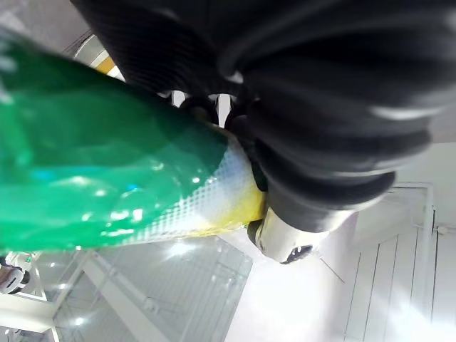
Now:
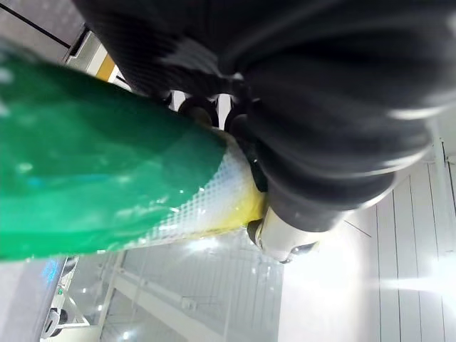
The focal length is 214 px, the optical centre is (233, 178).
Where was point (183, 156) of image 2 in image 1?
moved
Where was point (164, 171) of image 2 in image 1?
moved
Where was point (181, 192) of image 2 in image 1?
moved
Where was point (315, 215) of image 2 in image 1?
on the gripper
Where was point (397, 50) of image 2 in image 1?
on the gripper
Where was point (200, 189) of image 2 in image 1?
moved
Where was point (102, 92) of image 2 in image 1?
on the gripper
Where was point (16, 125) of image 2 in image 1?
moved
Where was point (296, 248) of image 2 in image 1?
on the gripper
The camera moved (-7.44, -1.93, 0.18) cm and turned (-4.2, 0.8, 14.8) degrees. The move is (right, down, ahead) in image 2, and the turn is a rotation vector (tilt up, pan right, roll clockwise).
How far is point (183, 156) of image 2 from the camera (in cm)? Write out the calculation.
Match in image 1: it moved, so can't triangulate
Depth by eye ≈ 6.2 cm
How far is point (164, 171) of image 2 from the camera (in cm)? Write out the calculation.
Match in image 1: it moved, so can't triangulate
Depth by eye ≈ 5.7 cm
